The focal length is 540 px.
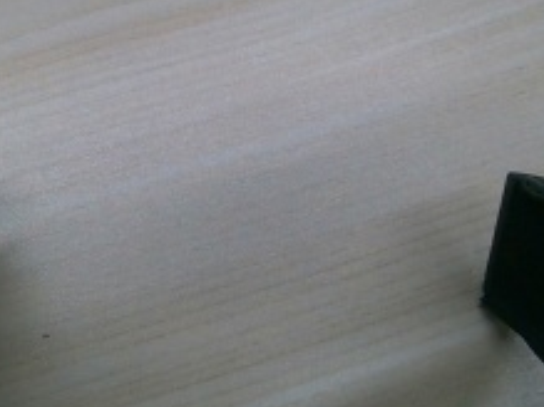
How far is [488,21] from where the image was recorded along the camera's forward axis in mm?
131

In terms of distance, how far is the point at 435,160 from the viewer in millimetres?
114

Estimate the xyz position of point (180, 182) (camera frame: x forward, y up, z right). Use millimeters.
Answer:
(104, 4, -18)

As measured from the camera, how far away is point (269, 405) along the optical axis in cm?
9.1

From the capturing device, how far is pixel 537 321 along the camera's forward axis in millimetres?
83

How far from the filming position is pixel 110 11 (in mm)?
118

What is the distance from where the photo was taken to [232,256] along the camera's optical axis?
10.0 cm

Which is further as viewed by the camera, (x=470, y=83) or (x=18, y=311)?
(x=470, y=83)

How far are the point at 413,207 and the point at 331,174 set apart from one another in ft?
0.05

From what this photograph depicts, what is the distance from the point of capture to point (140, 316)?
0.305 ft

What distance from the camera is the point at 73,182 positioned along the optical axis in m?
0.10

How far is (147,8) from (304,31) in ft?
0.12

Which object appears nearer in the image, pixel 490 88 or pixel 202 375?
pixel 202 375

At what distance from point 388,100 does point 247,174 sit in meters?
0.04

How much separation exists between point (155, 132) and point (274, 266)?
0.04 meters

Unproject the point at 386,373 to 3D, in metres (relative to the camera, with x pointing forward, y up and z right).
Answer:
(0.096, -0.028, 0.018)

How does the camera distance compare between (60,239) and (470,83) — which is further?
(470,83)

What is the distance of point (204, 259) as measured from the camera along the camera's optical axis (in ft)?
0.32

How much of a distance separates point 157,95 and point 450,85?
63mm

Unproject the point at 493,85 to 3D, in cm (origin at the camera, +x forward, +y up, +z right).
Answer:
(12.3, 2.6, 4.6)
